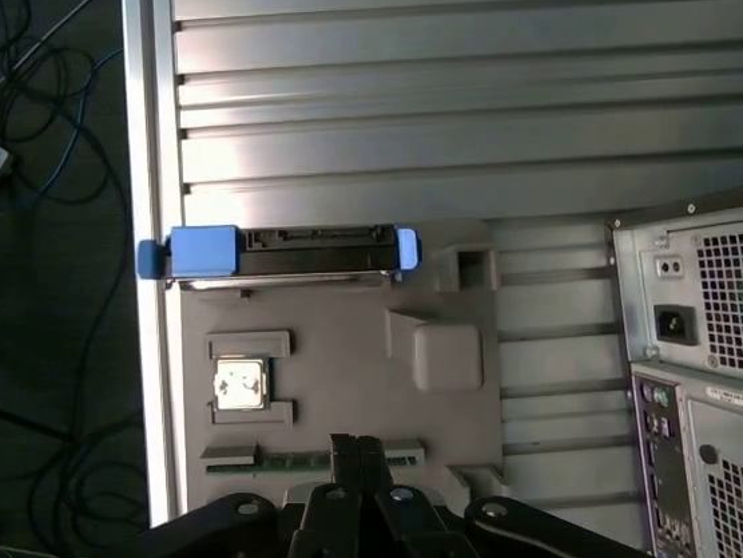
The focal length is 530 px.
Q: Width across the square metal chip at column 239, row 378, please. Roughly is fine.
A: Around 3cm
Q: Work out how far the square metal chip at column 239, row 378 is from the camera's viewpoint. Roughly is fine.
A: Around 35cm
